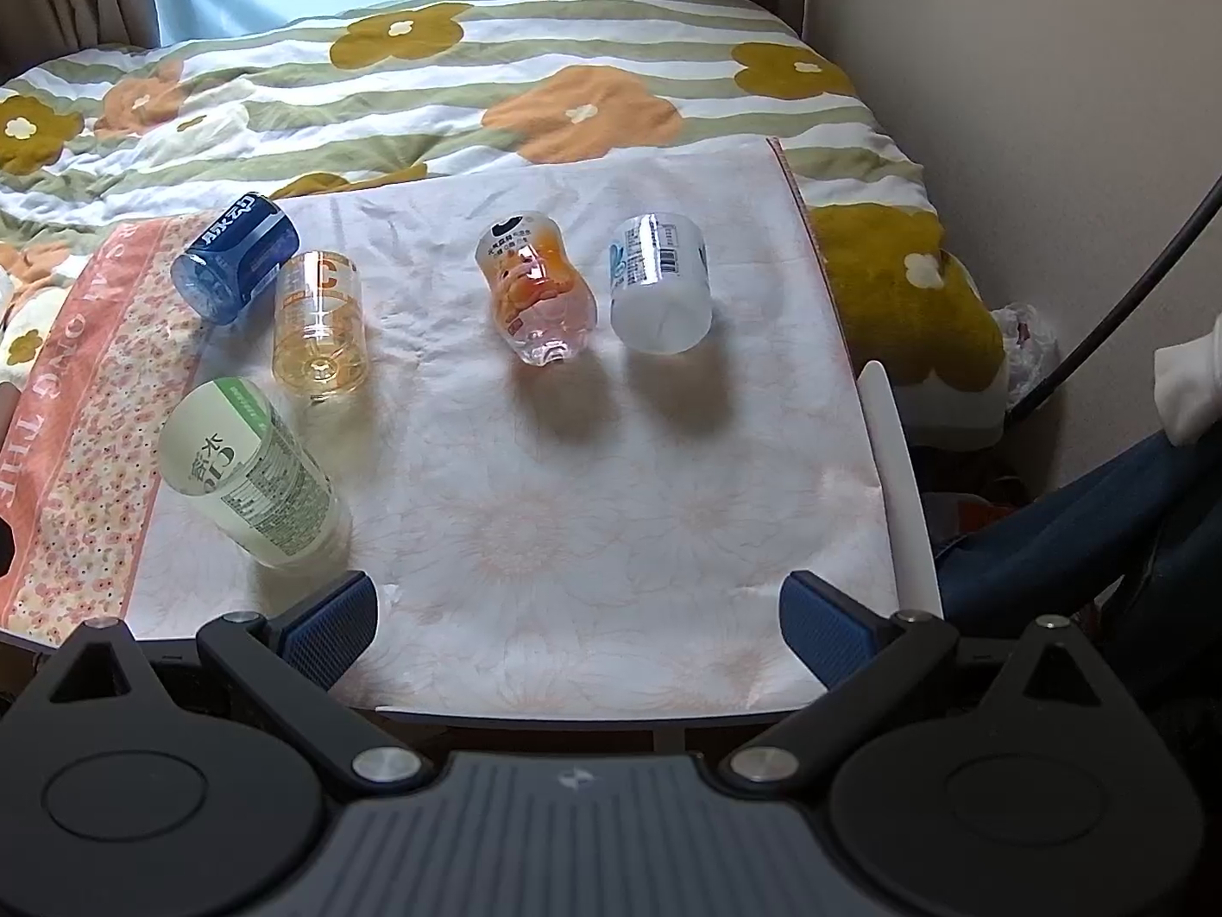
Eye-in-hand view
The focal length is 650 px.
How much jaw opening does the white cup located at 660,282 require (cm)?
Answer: 5.7 centimeters
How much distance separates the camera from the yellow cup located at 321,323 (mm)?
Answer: 353 millimeters
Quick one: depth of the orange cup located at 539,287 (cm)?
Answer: 35.5 centimeters
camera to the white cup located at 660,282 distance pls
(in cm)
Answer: 35.6 centimeters
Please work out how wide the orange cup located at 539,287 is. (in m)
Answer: 0.053 meters
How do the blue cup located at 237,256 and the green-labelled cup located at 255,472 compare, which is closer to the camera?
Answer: the green-labelled cup
